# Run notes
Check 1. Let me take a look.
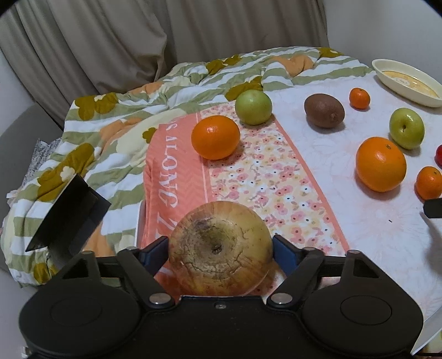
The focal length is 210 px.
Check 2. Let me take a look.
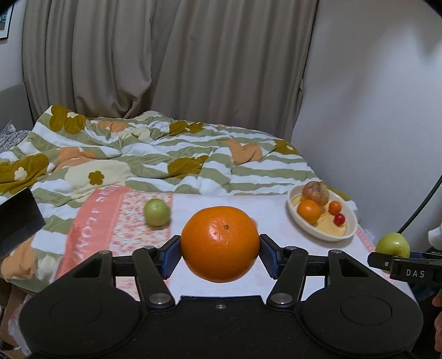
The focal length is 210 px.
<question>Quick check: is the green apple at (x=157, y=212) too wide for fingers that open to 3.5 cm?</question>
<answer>yes</answer>
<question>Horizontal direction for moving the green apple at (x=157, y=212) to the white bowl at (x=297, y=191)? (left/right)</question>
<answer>right</answer>
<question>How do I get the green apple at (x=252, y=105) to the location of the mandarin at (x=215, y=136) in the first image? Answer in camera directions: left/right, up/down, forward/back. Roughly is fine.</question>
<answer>left 5 cm, then down 5 cm, then back 3 cm</answer>
